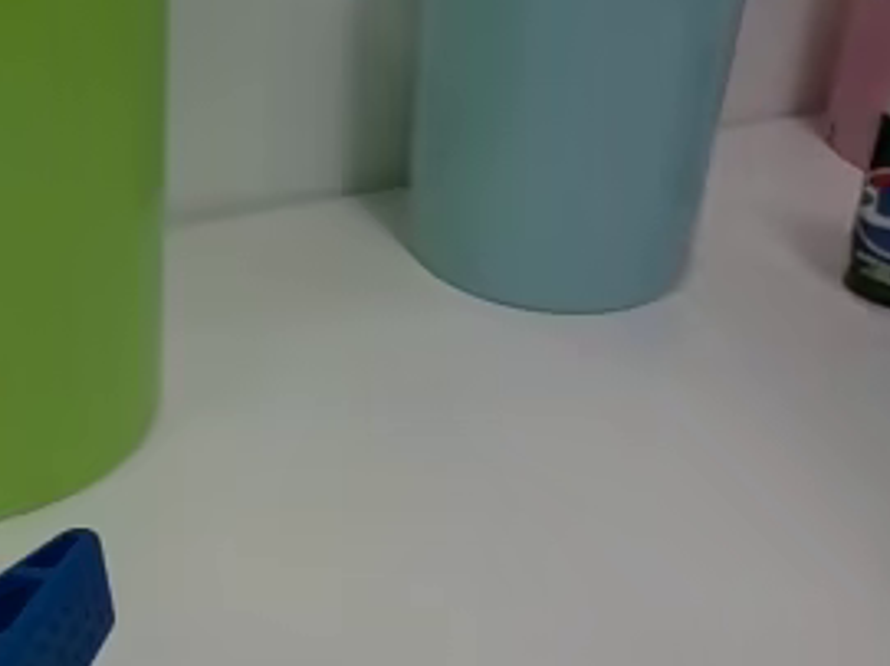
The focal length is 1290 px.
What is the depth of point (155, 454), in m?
0.453
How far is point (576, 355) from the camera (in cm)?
55.1
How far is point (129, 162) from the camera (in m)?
0.401
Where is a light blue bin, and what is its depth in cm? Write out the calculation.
Position in the image: (579, 1)
Edge pixels: (425, 22), (725, 82)
Size in the image = √((725 − 425)² + (82 − 22)²) = 306 px
Actual size ≈ 13.2 cm
Distance = focal length × actual size ÷ size in the image = 1290 × 13.2 ÷ 306 = 55.6 cm
